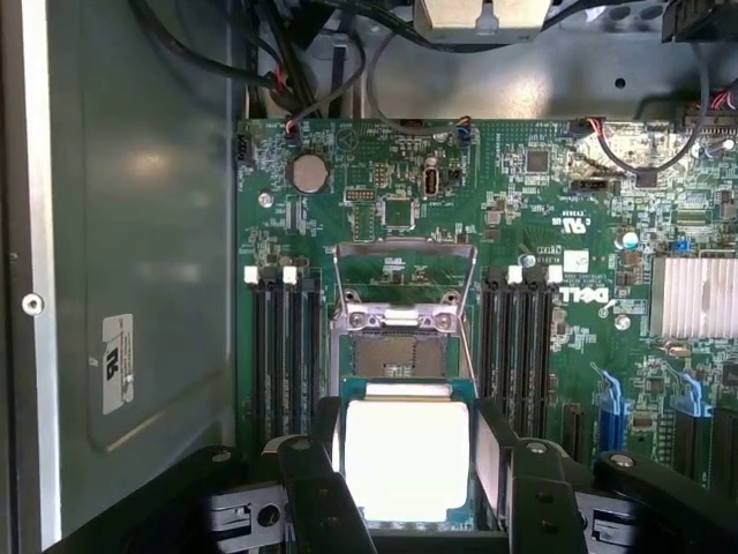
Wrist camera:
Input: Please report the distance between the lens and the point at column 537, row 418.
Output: Estimated at 0.245 meters.
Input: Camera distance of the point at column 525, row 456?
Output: About 0.101 meters.
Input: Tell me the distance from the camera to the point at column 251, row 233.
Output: The camera is 0.250 meters from the point at column 251, row 233.
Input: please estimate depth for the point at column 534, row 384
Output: That's 0.244 meters.
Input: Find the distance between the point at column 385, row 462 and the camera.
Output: It's about 0.135 meters away.
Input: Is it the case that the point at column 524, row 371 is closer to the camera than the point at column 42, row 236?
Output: No
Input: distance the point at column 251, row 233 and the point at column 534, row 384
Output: About 0.174 meters, straight-line.
